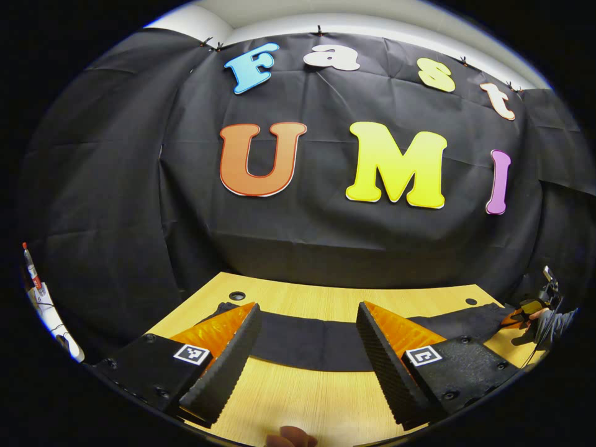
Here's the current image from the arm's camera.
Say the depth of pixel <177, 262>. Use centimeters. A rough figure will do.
About 71 cm
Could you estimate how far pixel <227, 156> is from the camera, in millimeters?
About 633 mm
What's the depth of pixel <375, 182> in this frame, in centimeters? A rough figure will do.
About 57 cm
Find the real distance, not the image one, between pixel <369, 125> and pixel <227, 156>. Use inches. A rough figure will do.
About 19 in
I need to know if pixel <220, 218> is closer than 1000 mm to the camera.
Yes
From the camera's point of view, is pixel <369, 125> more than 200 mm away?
Yes
